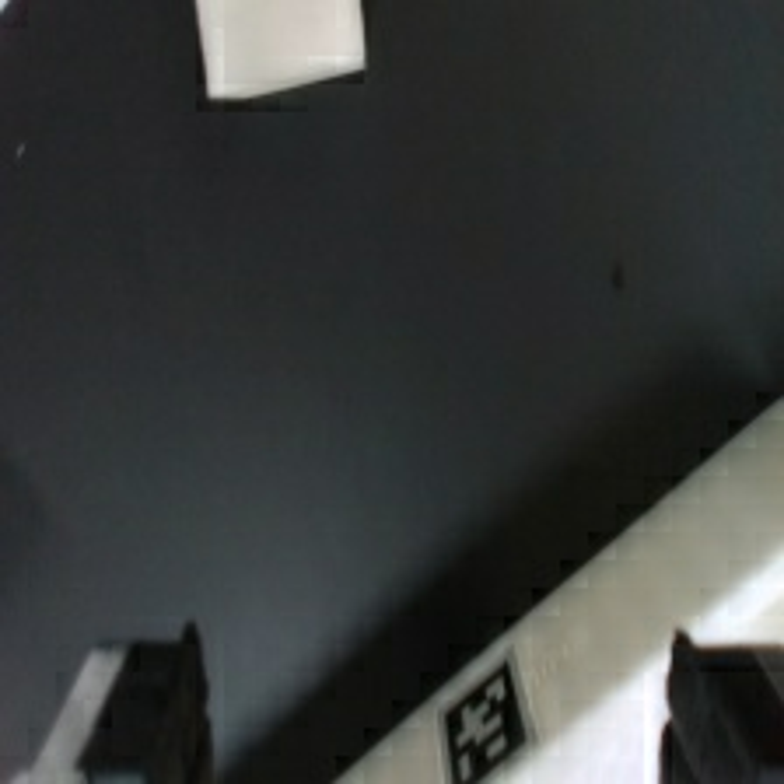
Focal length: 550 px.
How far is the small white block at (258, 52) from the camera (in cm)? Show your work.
Real size ≈ 3.2 cm
Opposite edges: (201, 52), (365, 52)
Size in the image = 365 - 201 = 164 px
Distance from the camera = focal length * real size / size in the image = 550 * 3.2 / 164 = 10.7 cm
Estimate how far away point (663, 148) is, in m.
0.143
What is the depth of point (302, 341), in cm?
14.6
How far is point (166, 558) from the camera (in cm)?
15.4
